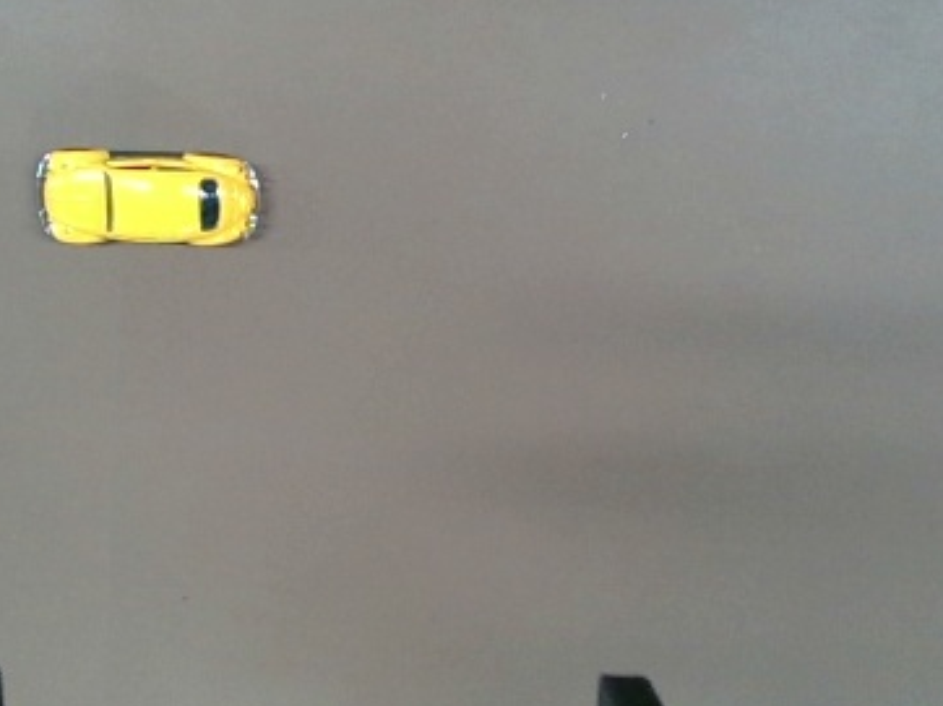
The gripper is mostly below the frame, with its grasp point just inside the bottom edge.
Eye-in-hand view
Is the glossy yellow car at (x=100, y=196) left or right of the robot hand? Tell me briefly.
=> My answer: left.
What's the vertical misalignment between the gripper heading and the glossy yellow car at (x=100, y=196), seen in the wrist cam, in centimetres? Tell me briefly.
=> Estimate: 8.6 cm up.
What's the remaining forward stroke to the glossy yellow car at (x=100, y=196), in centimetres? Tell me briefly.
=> The glossy yellow car at (x=100, y=196): 34.8 cm.
